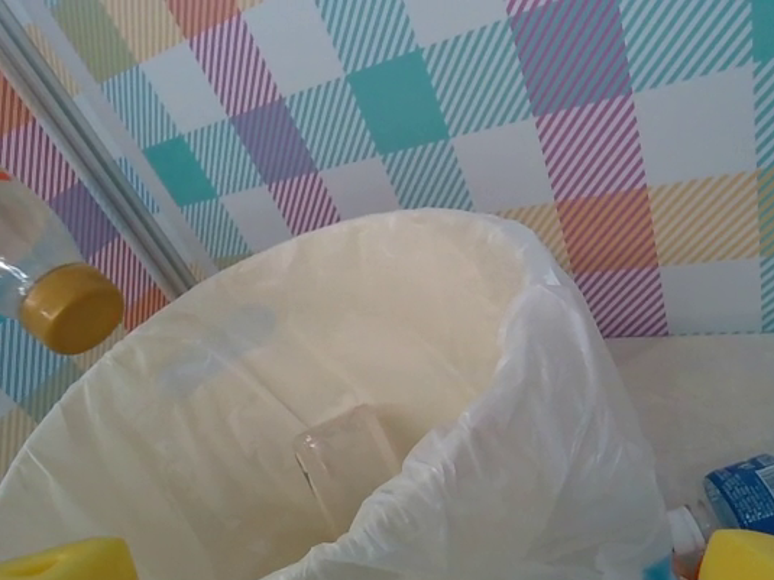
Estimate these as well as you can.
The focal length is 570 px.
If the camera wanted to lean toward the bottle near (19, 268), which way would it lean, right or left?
left
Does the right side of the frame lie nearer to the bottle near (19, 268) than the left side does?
no
